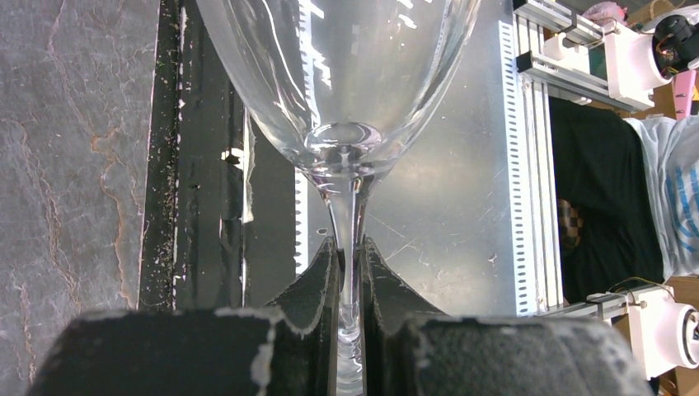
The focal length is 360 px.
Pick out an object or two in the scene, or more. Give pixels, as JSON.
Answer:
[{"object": "bowl", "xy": [346, 73]}]

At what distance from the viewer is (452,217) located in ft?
1.59

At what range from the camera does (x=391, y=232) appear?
432mm

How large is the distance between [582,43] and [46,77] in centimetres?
84.6

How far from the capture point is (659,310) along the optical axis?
656 mm

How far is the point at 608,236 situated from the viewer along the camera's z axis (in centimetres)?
85.3

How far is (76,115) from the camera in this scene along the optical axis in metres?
0.29

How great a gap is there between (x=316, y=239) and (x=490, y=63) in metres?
0.40

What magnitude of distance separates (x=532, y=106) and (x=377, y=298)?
63.1 centimetres

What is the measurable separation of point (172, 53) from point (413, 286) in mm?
362

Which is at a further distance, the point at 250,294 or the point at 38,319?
the point at 250,294

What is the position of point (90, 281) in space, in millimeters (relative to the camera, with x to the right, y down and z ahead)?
(-213, 66, 283)

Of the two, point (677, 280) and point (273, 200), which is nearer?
point (273, 200)

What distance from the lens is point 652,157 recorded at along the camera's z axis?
2.680ft

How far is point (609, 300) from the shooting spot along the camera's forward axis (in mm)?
636

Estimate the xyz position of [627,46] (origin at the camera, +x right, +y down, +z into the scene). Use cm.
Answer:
(53.2, -29.9, 69.0)

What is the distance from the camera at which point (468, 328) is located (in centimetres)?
3.3

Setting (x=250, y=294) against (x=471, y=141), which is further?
(x=471, y=141)
